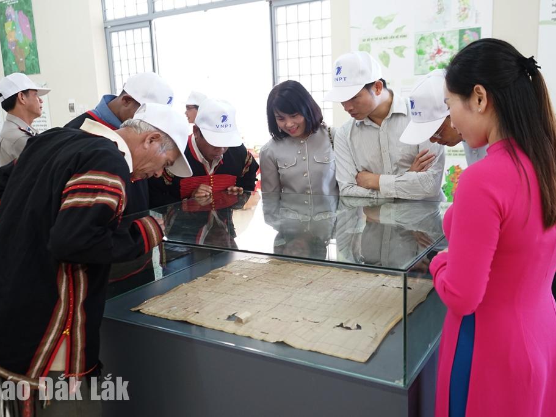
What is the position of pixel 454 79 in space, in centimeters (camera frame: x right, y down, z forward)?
(39, -28, 105)

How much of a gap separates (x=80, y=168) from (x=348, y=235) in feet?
2.67

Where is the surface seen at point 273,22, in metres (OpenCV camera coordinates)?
(-0.05, -2.06, 5.37)

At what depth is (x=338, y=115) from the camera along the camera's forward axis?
4786 mm

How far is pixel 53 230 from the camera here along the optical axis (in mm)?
1203

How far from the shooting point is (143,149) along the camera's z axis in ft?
4.87

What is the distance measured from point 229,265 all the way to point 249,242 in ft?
1.65

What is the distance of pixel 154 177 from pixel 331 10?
9.42 ft

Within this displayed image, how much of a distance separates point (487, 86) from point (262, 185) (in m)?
1.82

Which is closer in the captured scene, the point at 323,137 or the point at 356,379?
the point at 356,379

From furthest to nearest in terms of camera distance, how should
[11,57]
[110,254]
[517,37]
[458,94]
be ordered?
[11,57] > [517,37] > [110,254] > [458,94]

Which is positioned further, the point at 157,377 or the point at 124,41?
the point at 124,41

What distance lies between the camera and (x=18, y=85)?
3568mm

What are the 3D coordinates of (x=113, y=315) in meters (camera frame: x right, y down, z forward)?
(-0.58, 0.38, 1.70)

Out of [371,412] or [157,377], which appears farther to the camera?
[157,377]

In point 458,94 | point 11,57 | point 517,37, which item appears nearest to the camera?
point 458,94

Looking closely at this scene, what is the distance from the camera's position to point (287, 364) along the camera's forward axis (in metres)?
1.31

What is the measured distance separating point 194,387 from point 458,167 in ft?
11.4

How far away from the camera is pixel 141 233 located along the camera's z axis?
4.56ft

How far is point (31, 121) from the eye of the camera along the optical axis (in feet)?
12.3

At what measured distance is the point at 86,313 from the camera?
1.38 meters

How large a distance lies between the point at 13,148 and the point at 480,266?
3.35 metres

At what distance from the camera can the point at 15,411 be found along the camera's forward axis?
1435 millimetres
